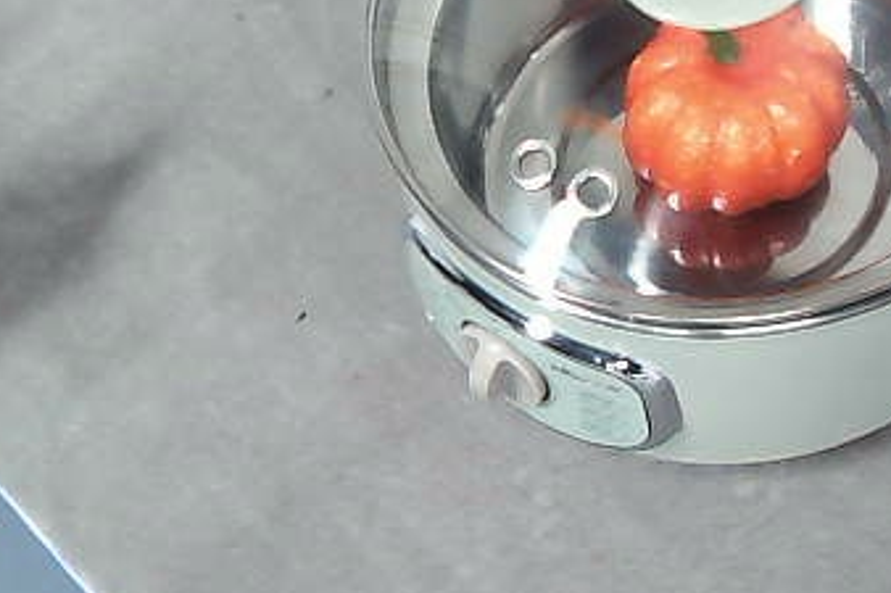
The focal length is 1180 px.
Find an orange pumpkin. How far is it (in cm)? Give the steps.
Location: (734, 127)
Edges: (624, 131), (846, 99)
Span in the image = sqrt((846 - 624)^2 + (131 - 99)^2) = 224 px
True span ≈ 7.7 cm
Depth = focal length * true span / span in the image = 1180 * 7.7 / 224 = 40.6 cm
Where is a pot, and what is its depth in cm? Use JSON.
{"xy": [665, 343], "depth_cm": 36.7}
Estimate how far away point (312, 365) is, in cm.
53.7
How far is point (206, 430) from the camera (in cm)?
53.5
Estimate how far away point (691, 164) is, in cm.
42.5
